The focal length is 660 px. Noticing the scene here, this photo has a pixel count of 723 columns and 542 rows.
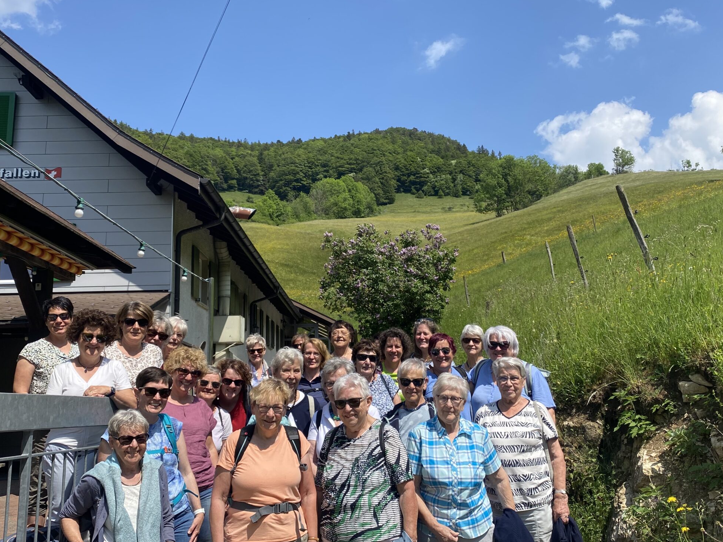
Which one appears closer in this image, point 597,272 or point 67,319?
point 67,319

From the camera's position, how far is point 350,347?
6409 mm

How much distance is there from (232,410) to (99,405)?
145 centimetres

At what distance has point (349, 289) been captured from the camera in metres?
24.6

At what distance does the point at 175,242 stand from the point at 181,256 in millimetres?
470

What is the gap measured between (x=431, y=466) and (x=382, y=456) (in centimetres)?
33

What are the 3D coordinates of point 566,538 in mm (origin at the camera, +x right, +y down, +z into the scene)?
(1315, 1715, 4167)

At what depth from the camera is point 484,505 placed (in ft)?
13.2

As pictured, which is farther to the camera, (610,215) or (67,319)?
(610,215)

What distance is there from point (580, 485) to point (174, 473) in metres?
3.56

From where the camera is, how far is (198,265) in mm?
15198

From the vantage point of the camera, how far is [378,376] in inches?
207

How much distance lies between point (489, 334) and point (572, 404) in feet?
6.54

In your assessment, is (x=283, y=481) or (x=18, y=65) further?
(x=18, y=65)

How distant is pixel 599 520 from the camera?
5.29 m

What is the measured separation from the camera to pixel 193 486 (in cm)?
409

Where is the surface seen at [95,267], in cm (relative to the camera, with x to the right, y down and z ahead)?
(-376, -5, 943)

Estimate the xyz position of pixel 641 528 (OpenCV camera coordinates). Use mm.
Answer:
(1954, 1796, 4531)

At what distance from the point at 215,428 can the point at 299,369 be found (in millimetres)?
736

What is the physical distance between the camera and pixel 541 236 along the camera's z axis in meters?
44.0

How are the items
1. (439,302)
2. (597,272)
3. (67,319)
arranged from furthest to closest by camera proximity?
(439,302), (597,272), (67,319)

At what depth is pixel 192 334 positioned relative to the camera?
14376 mm

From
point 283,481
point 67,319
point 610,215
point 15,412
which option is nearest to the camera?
point 15,412
